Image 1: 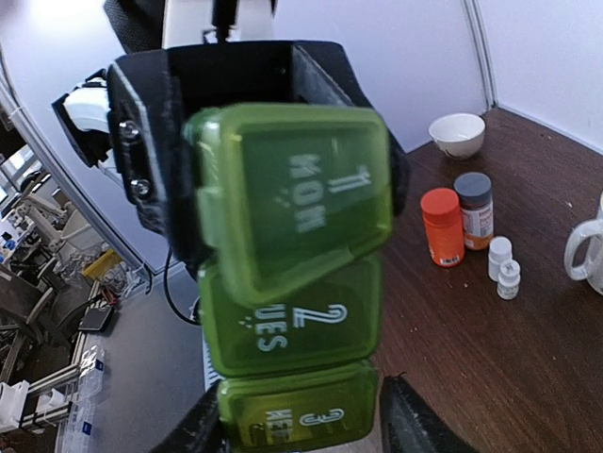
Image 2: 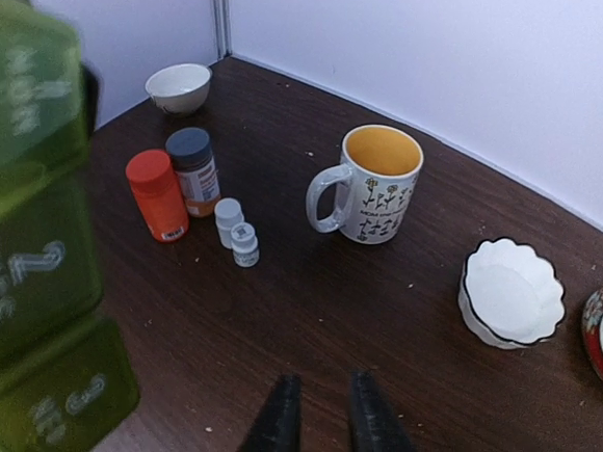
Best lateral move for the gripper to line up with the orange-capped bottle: left.
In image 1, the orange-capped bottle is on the right.
